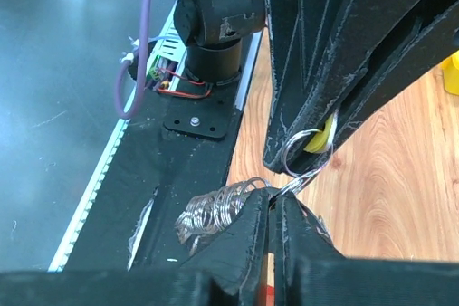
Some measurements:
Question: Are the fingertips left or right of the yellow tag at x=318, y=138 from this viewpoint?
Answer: left

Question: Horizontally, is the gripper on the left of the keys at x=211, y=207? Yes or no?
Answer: no

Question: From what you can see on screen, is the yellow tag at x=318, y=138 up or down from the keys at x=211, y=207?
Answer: up

